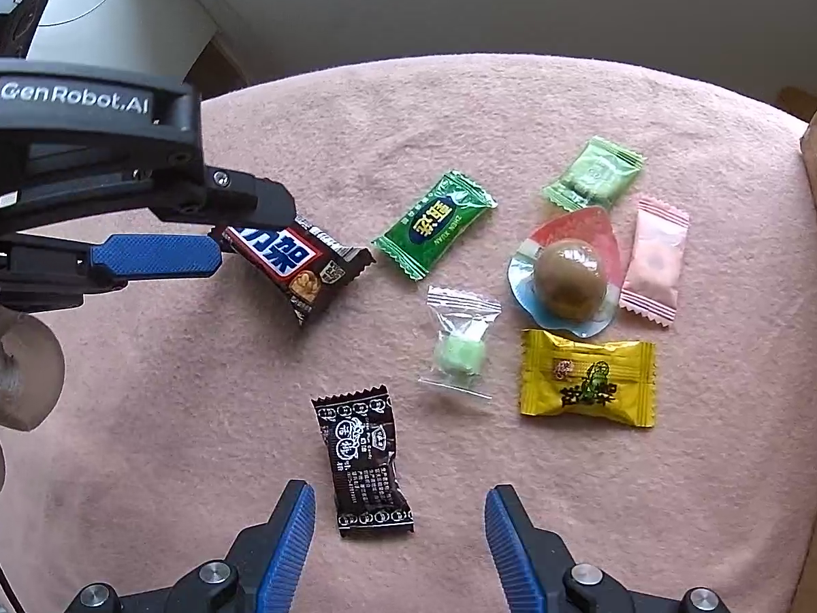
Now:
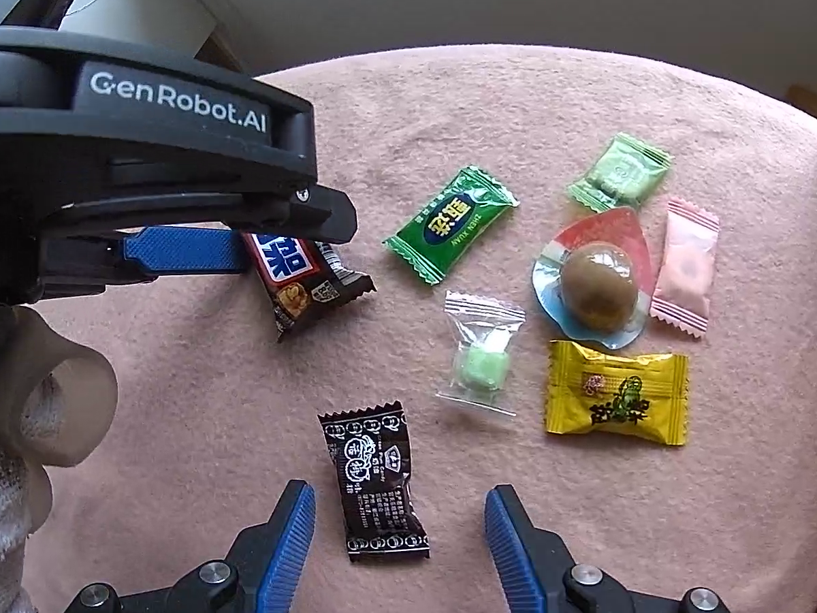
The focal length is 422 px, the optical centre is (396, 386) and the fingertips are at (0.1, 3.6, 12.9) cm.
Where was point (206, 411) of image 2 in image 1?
[210, 399]
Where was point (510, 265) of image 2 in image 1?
[488, 262]
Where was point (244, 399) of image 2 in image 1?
[244, 388]
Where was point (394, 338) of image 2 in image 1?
[381, 329]
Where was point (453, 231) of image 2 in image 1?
[435, 231]
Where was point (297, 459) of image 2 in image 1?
[293, 443]
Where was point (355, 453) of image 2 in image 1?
[344, 434]
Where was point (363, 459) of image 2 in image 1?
[352, 439]
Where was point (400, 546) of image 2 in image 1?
[387, 521]
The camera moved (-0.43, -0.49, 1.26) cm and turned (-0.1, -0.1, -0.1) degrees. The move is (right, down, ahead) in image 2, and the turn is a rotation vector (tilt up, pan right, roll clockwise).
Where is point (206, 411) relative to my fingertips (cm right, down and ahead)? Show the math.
Same point in image 1: (210, 399)
Lens distortion: too large to triangulate
Estimated depth ≈ 15.7 cm
Right of the camera ≈ -7.6 cm
Down from the camera ≈ 1.0 cm
Offset = (right, down, depth) − fingertips = (-7.6, 1.0, 15.7) − (0.1, 3.6, 12.9) = (-7.7, -2.6, 2.8) cm
Between the fingers? no
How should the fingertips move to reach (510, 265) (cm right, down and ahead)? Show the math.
Same point in image 1: (488, 262)
Lens distortion: too large to triangulate
Estimated depth ≈ 13.1 cm
Right of the camera ≈ 3.7 cm
Down from the camera ≈ -4.0 cm
Offset = (right, down, depth) − fingertips = (3.7, -4.0, 13.1) − (0.1, 3.6, 12.9) = (3.6, -7.6, 0.2) cm
Between the fingers? no
